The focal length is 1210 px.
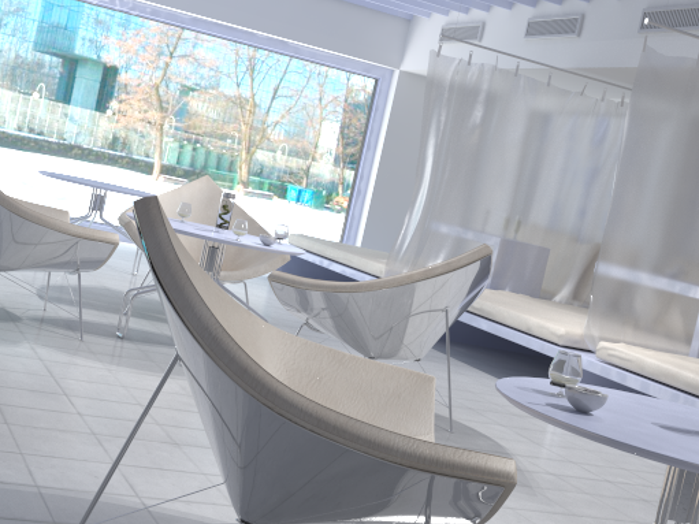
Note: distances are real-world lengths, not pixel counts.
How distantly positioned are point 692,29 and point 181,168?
6154 mm

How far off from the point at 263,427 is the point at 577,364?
0.74 metres

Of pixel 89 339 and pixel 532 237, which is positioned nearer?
pixel 89 339

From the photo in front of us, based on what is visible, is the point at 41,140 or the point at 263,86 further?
the point at 263,86

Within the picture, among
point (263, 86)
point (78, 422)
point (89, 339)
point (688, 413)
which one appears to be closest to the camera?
point (688, 413)

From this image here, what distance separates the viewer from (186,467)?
3377 millimetres

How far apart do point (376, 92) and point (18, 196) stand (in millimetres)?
3555

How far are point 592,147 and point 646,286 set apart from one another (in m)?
2.56

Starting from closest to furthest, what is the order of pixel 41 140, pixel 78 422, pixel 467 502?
pixel 467 502 < pixel 78 422 < pixel 41 140

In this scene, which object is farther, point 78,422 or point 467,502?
point 78,422

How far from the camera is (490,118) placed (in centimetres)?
812

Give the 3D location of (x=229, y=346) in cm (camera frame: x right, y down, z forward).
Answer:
(-20, 14, 205)

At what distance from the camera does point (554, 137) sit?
842 cm

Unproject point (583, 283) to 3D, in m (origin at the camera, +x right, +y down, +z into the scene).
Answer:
(1.66, 0.15, 8.61)

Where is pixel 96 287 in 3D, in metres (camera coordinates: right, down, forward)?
(-1.43, 0.15, 6.84)

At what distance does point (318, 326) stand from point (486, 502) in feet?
9.47

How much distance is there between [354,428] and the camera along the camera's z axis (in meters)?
1.98

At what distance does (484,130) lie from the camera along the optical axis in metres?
8.12

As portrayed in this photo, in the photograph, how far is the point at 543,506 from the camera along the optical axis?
387cm

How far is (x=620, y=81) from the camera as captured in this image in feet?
27.9

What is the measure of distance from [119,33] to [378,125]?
8.94ft

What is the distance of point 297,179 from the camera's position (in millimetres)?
12585

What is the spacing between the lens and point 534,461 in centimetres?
459
